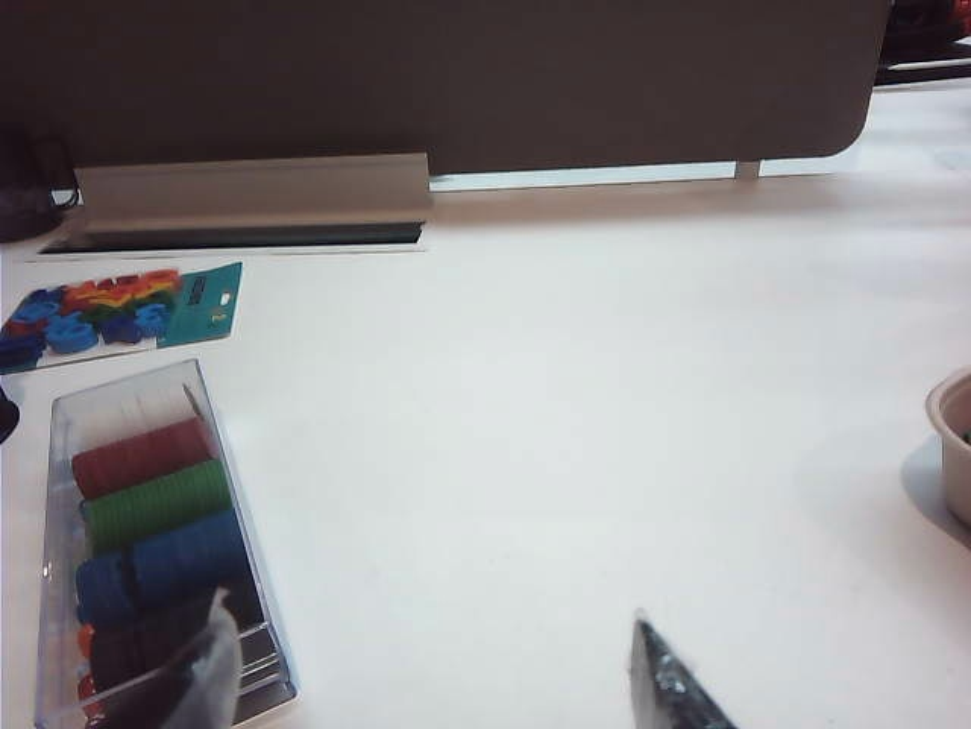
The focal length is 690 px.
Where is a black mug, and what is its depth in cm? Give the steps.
Pixel: (35, 166)
Opposite edges: (39, 138), (39, 234)
Size in the image = 234 − 138 = 96 px
Physical size ≈ 9.9 cm
Depth = focal length × physical size / size in the image = 690 × 9.9 / 96 = 71.2 cm
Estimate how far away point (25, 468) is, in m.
0.387
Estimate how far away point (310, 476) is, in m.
0.366
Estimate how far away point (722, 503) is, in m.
0.329
